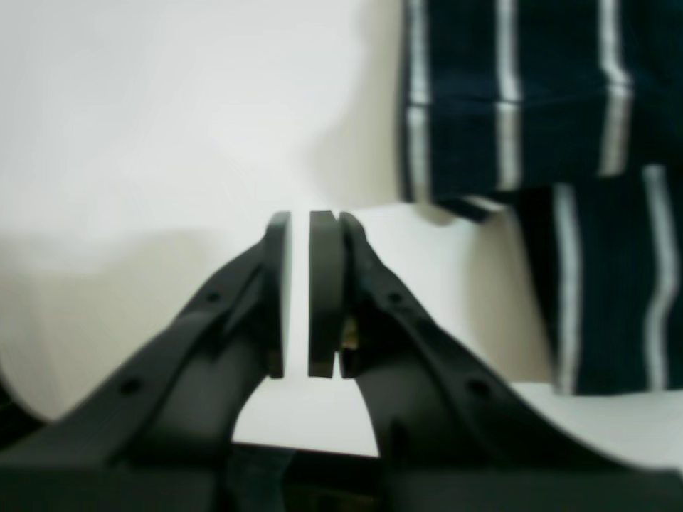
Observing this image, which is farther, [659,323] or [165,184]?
[165,184]

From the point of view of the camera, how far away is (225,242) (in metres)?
0.190

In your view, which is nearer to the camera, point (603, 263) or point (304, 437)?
point (603, 263)

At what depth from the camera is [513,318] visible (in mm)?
156

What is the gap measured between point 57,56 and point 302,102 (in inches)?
5.98

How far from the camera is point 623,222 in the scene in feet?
0.444

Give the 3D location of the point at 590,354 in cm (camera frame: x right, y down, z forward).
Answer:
(8.8, 3.5, 14.4)

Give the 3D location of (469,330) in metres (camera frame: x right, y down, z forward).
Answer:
(0.051, 0.030, 0.161)

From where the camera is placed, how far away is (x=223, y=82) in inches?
6.80

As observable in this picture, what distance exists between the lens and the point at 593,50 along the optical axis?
127mm

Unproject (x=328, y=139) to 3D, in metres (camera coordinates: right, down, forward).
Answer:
(-0.006, -0.049, 0.163)

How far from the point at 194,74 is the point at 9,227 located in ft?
0.600

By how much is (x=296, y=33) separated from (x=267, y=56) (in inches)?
0.60

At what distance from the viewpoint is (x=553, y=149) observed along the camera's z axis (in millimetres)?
133

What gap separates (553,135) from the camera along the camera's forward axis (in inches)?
5.18

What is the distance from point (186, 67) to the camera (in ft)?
0.581

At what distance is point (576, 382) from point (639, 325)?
2.9 centimetres

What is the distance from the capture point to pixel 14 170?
231 mm

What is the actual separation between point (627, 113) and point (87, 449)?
158mm

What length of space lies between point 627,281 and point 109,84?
24.5 centimetres

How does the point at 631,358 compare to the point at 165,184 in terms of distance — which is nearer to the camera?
the point at 631,358
